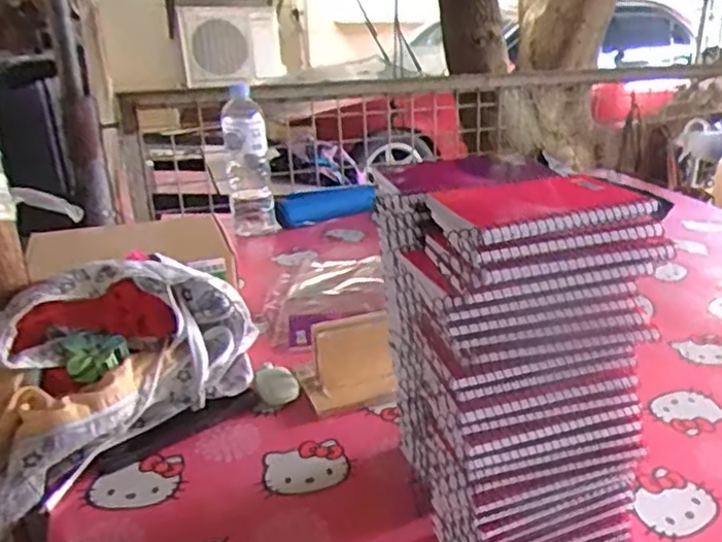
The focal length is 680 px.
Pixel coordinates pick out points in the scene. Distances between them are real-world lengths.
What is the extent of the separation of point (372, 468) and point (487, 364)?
0.27 meters

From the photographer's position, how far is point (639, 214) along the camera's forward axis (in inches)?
16.59

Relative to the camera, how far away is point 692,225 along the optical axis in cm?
122.0

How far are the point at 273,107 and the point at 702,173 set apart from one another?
1123 mm

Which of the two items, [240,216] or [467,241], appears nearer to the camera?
[467,241]

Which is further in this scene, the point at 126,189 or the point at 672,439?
the point at 126,189

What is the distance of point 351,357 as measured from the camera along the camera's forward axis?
0.76 m

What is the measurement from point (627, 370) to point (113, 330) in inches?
20.94

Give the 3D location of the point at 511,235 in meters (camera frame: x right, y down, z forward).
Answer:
(0.090, -0.021, 0.399)

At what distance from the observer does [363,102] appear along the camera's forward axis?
1.51 m

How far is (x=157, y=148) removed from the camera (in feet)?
6.26

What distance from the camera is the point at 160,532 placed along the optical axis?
0.60m

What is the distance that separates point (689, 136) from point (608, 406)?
1.50m

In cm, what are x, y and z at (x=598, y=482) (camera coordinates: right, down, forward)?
(17.1, 15.3, 47.5)

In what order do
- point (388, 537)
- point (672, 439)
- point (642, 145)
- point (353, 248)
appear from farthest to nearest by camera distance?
point (642, 145) > point (353, 248) > point (672, 439) > point (388, 537)

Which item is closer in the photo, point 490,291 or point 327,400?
point 490,291

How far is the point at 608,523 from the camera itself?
496 millimetres

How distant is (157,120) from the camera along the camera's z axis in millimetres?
1406

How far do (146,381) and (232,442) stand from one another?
0.10 metres

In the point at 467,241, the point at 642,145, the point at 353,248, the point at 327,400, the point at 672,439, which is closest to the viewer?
the point at 467,241

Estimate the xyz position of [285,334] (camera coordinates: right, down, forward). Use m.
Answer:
(-0.098, 0.084, 0.924)

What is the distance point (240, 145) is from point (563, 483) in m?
0.91

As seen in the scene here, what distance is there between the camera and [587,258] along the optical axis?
0.41 m
